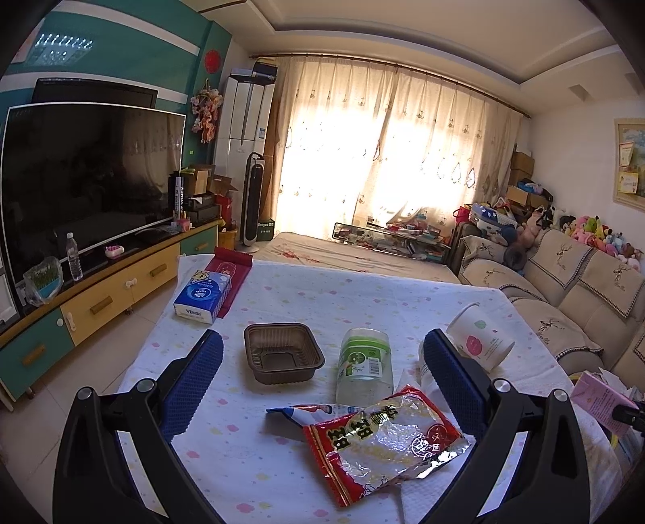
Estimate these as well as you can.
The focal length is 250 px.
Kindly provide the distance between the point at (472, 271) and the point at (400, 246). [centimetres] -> Roughly 87.8 cm in a straight line.
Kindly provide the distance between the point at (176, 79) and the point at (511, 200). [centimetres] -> Roughly 359.0 cm in a straight line.
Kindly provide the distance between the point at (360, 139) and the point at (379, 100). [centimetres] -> Roughly 53.2 cm in a straight line.
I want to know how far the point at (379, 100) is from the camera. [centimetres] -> That's 227.6 cm.
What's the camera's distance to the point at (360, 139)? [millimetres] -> It's about 2496 mm away.
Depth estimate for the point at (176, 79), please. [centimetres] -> 140.9 cm or so.
